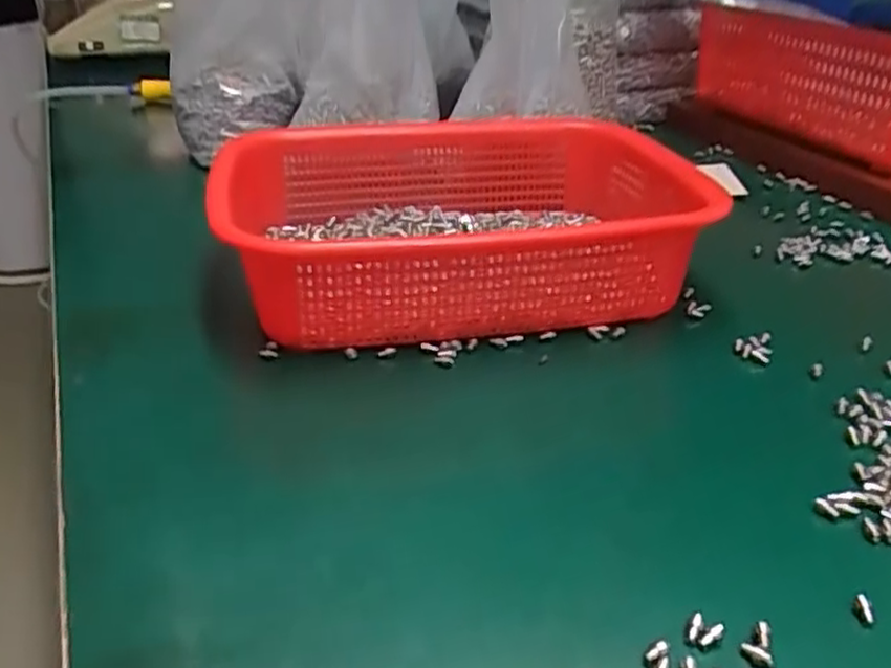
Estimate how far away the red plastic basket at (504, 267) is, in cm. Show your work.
Opposite edges: (210, 231), (733, 202)
Real size ≈ 33.3 cm
Apparent size = √((733 − 210)² + (231 − 202)²) = 524 px
Focal length ≈ 760 px
Distance from the camera = focal length × real size / apparent size = 760 × 33.3 / 524 = 48.3 cm
